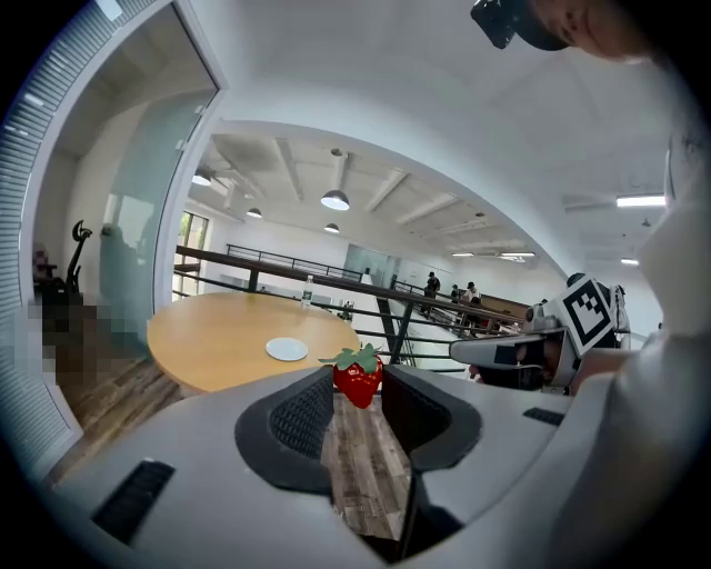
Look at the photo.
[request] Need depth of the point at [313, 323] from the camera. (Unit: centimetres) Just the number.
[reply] 90
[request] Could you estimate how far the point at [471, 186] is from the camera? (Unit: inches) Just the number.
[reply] 53
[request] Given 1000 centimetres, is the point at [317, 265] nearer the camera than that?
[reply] yes
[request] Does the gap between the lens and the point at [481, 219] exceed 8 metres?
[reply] no
